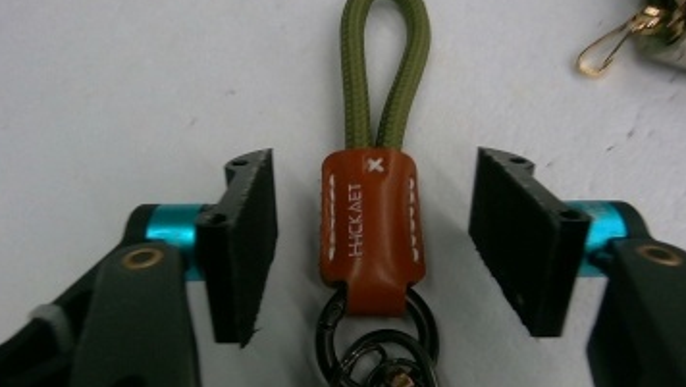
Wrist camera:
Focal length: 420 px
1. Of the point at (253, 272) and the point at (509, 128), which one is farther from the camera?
the point at (509, 128)
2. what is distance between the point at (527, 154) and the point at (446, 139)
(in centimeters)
2.3cm
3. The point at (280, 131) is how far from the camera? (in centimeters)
11.9cm
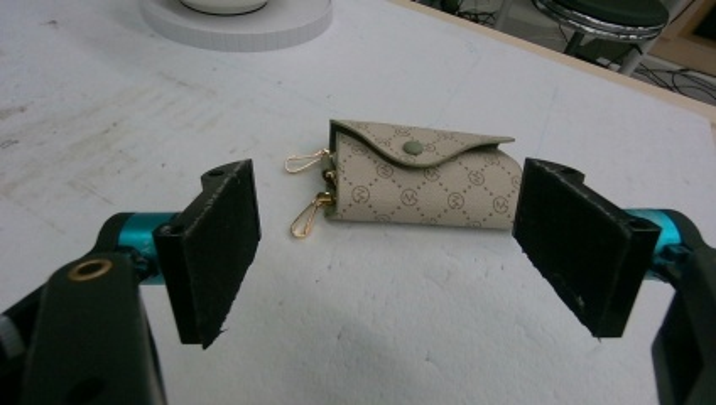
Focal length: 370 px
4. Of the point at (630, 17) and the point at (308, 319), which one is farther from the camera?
the point at (630, 17)
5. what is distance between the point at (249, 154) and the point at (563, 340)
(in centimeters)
18.6cm
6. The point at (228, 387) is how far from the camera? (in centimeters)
13.5cm
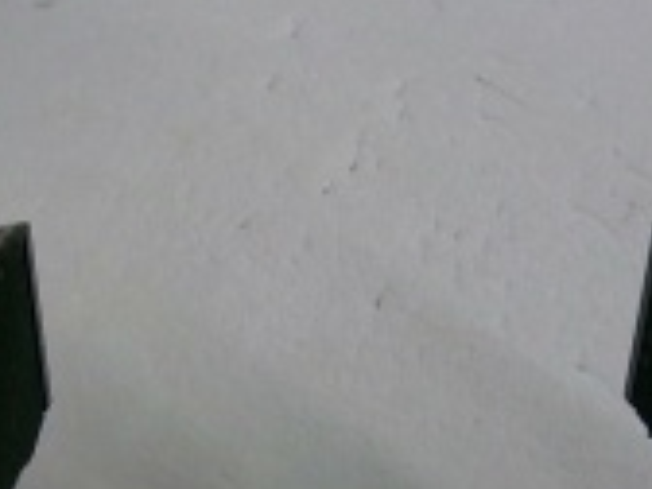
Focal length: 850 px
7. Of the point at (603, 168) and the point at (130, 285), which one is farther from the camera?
the point at (603, 168)
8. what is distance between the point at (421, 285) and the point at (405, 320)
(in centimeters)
0.9cm
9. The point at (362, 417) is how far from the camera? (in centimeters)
13.7cm
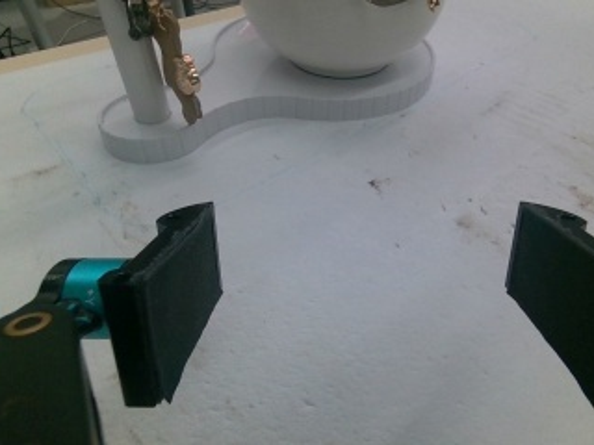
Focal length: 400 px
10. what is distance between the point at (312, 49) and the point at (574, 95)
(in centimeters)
21.6cm
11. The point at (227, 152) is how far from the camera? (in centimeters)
23.9cm
